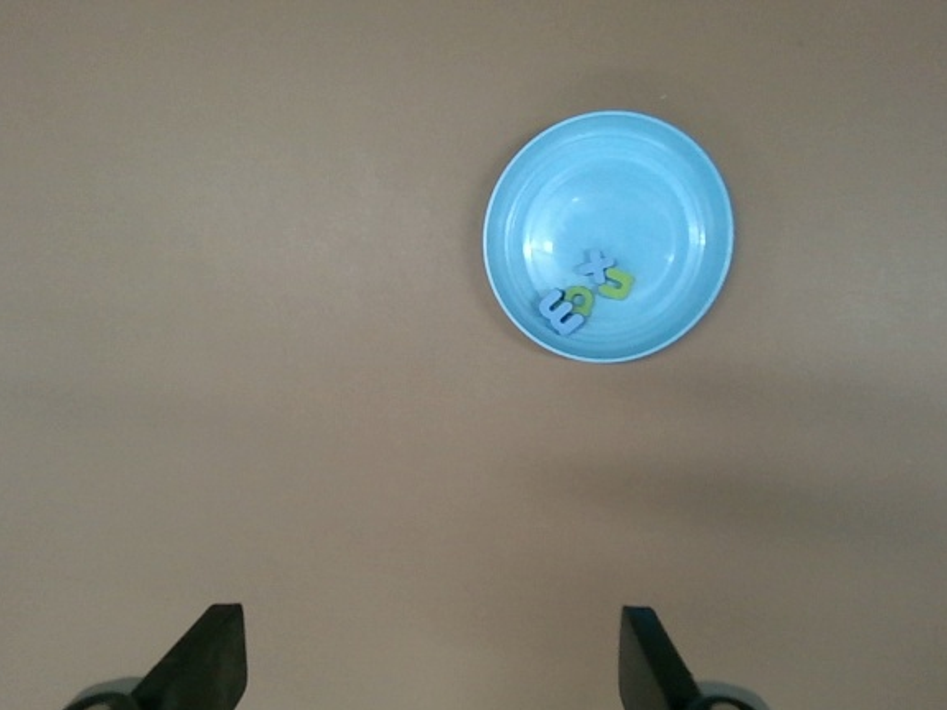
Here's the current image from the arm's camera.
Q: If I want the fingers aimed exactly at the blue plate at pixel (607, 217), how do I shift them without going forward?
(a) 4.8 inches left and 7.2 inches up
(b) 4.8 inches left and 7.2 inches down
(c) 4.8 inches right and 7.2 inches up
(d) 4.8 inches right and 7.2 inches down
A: c
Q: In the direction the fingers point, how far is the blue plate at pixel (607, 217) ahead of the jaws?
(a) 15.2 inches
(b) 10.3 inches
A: a
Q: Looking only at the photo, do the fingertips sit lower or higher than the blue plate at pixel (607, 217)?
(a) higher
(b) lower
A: b
